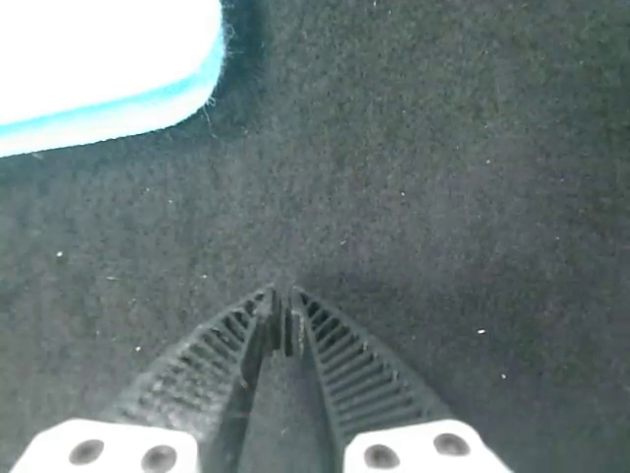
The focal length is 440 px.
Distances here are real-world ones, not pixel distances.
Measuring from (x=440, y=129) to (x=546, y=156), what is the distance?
3.6cm

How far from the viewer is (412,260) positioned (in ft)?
0.485

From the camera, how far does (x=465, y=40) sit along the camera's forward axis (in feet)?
0.502

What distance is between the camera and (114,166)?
15.8 centimetres

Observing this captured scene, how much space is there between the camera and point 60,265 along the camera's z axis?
148 millimetres

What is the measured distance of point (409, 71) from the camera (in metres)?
0.153

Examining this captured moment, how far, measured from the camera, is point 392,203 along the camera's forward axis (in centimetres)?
15.0

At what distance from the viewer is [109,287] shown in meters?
0.145

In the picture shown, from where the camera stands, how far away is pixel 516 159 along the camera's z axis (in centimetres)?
14.8

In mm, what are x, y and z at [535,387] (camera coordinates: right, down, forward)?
(68, 48, 142)

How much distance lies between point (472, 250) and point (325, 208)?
51mm

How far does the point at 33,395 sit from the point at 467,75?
0.177 metres

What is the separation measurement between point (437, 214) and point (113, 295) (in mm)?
110

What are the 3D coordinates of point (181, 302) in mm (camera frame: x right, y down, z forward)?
(-46, 21, 144)

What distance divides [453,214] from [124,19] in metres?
0.128

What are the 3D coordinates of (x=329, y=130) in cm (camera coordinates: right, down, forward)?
(0.3, -3.7, 15.3)

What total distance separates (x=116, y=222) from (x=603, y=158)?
0.538 ft

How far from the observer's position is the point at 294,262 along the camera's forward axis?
0.151 meters
